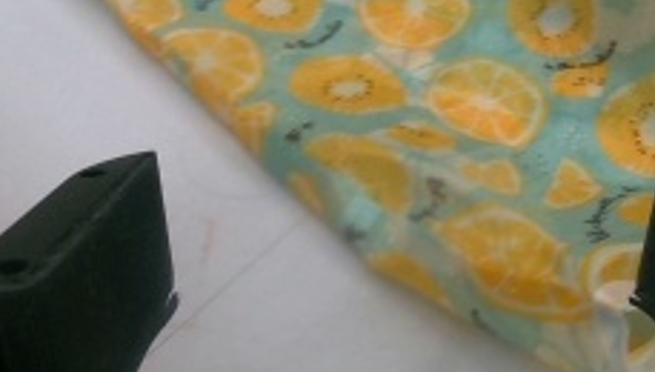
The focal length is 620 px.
### Say the depth of the point at column 207, row 361. In cm, please. Leave out the unit.
19.5

### Determine whether the point at column 599, row 190 is located at a distance greater than 46 cm from the camera. Answer yes or no.
No

### From where the camera sits, does the point at column 301, row 341 lie nearer than the point at column 81, row 313? Answer yes or no.
No

### The point at column 124, row 261 or the point at column 441, row 155, which one's closer?
point at column 124, row 261

### Report the point-to-point distance between the point at column 441, row 155 and the point at column 207, row 361. In cm, please. Leave out the unit.
10.4

### Tell me the distance from the viewpoint to the point at column 639, row 70. In cm, please. Leave out the unit.
24.7

